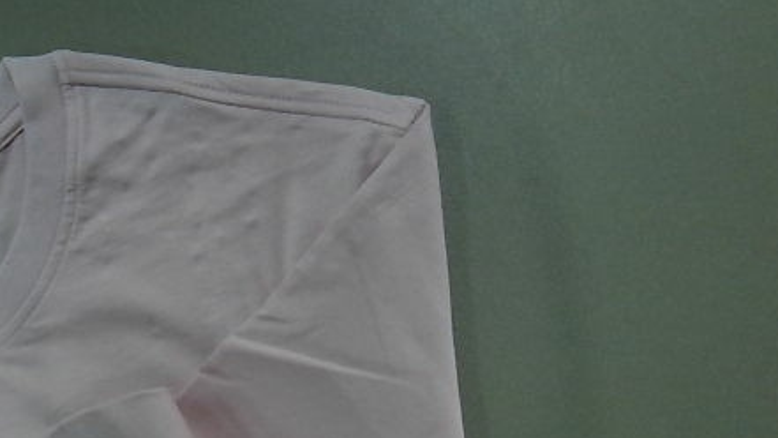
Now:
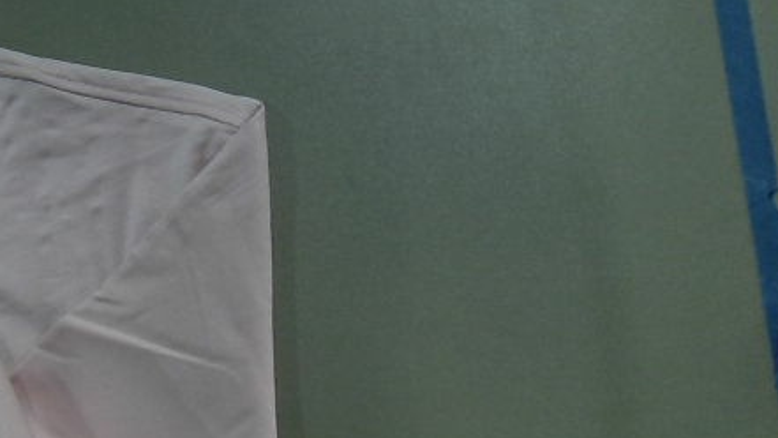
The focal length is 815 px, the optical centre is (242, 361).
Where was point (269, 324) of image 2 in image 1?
[449, 333]
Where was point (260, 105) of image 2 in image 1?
[425, 104]
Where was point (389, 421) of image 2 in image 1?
[586, 428]
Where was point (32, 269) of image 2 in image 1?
[188, 290]
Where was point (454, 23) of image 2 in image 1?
[631, 7]
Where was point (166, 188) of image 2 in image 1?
[328, 197]
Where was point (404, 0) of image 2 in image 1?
out of view
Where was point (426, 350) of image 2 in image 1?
[621, 352]
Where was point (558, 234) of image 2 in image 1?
[757, 223]
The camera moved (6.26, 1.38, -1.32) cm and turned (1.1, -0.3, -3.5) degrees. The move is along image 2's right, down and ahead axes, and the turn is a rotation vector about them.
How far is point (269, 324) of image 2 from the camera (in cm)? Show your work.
In image 1: (449, 333)
Lens distortion: small
Corrected for the turn = (449, 333) rotated by (-1.1, 0.3, 3.5) degrees = (454, 361)
Shift in x = 454 - 269 = 185 px
Pixels from centre = 454 - 242 = 212 px
Depth = (focal length · move right - pixels from centre · move ahead) / shift = (815 · 6.26 - 212 · (-1.32)) / 185 = (5101.9 - (-279.84)) / 185 = 5381.74 / 185 = 29.1 cm
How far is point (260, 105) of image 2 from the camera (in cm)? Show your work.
In image 1: (425, 104)
Lens distortion: small
Corrected for the turn = (425, 104) rotated by (-1.1, 0.3, 3.5) degrees = (443, 132)
Shift in x = 443 - 260 = 183 px
Pixels from centre = 443 - 242 = 201 px
Depth = (focal length · move right - pixels from centre · move ahead) / shift = (815 · 6.26 - 201 · (-1.32)) / 183 = (5101.9 - (-265.32)) / 183 = 5367.22 / 183 = 29.3 cm
